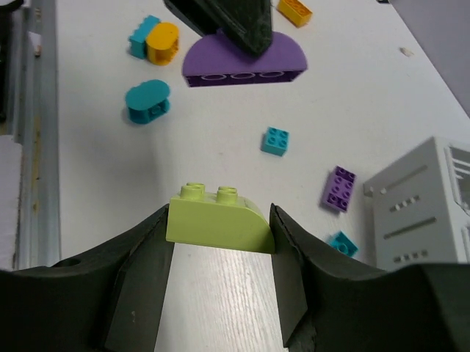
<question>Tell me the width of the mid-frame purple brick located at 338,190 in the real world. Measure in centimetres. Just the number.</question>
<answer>3.5</answer>
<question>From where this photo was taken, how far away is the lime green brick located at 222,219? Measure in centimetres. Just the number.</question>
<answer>12.2</answer>
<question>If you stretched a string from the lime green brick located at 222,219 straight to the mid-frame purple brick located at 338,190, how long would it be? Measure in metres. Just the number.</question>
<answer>0.303</answer>
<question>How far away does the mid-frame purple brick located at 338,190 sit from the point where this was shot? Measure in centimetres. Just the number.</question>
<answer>38.8</answer>
